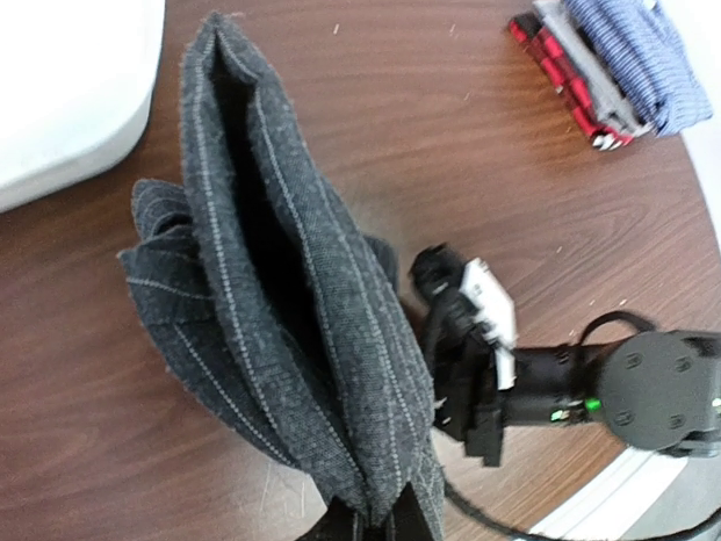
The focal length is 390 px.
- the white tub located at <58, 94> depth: 26 cm
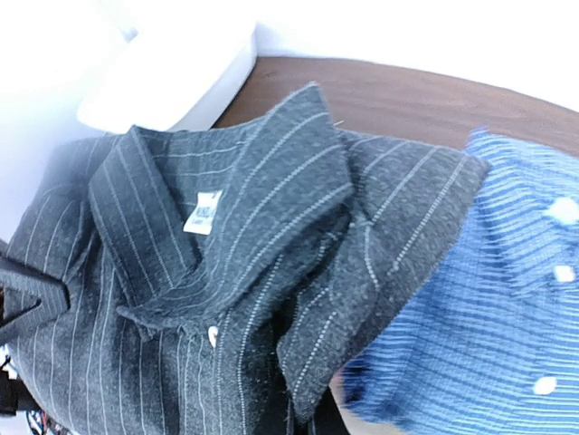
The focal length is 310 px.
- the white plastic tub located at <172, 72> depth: 56 cm
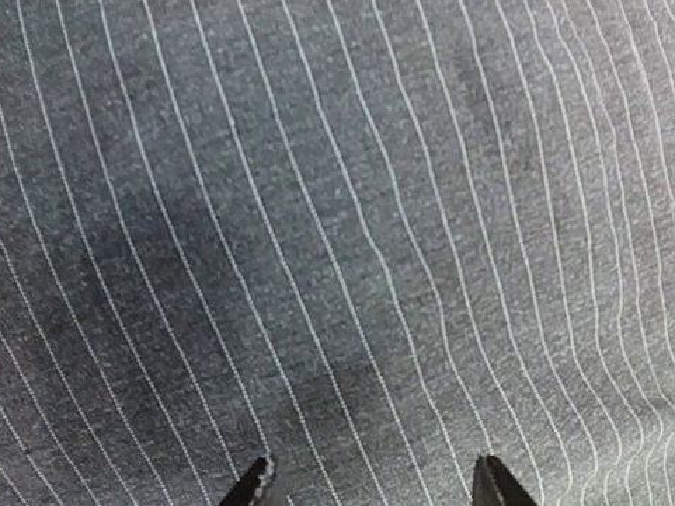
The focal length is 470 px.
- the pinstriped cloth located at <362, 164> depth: 12 cm
